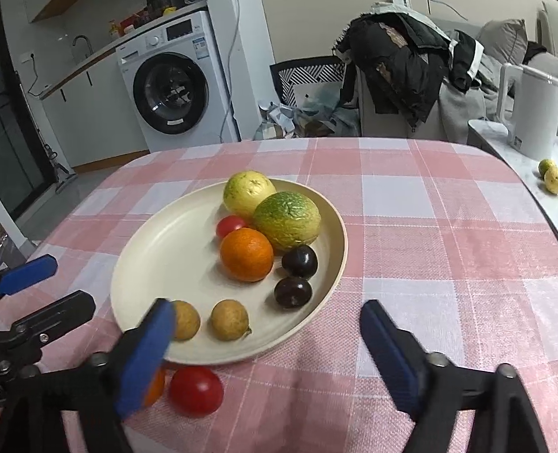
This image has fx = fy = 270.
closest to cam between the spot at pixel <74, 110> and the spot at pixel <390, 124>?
The spot at pixel <390, 124>
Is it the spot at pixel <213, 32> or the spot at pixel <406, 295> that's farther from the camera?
The spot at pixel <213, 32>
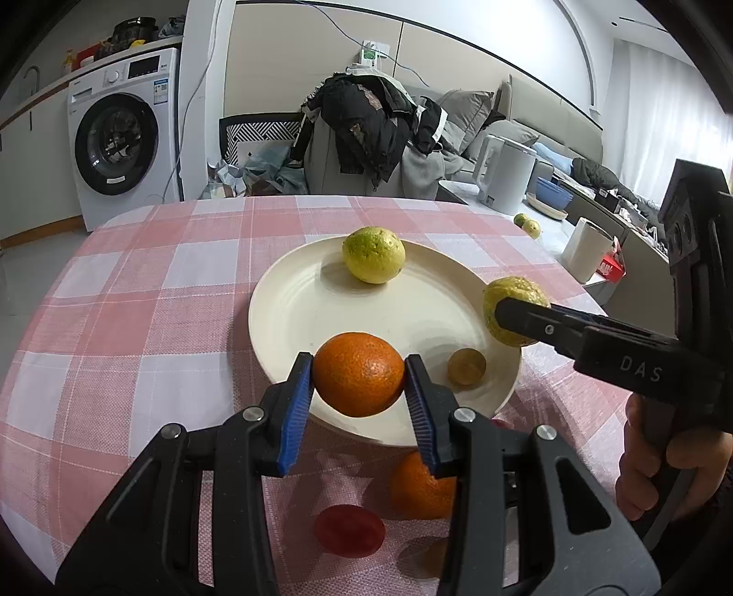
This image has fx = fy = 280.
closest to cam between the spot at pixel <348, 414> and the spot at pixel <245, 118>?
The spot at pixel <348, 414>
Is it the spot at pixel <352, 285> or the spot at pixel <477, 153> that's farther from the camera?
The spot at pixel <477, 153>
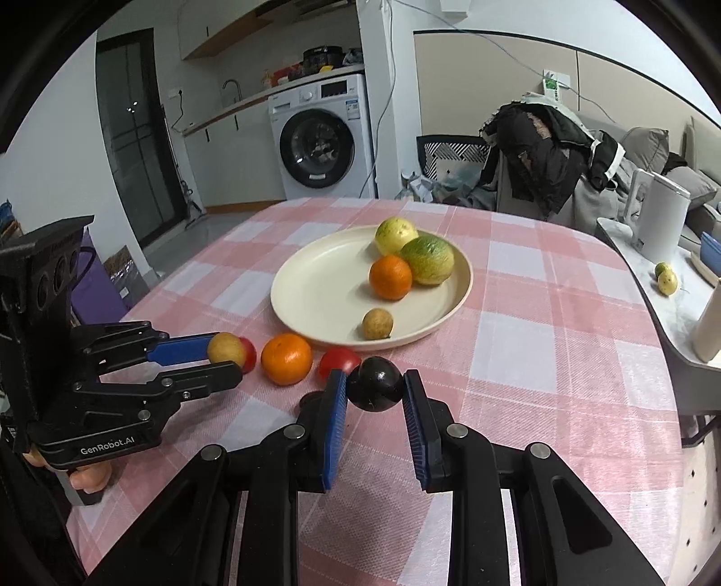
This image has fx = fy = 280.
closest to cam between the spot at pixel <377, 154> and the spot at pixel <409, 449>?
The spot at pixel <409, 449>
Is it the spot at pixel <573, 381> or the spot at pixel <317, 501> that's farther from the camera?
The spot at pixel <573, 381>
